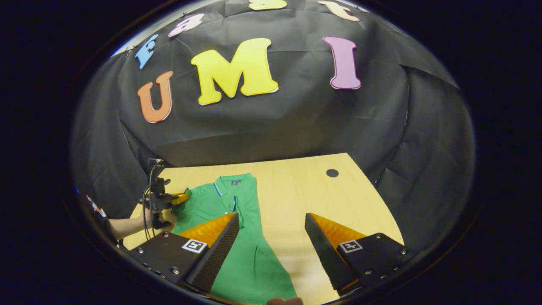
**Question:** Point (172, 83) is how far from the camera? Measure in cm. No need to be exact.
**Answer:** 43 cm

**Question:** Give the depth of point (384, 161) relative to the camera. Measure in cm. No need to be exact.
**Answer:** 65 cm

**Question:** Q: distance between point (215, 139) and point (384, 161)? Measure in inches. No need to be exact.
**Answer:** 39 in

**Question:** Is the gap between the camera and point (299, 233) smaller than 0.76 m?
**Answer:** yes

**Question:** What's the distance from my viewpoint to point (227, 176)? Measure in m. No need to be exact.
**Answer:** 0.57 m

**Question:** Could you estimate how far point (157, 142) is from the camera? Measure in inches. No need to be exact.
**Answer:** 23 in

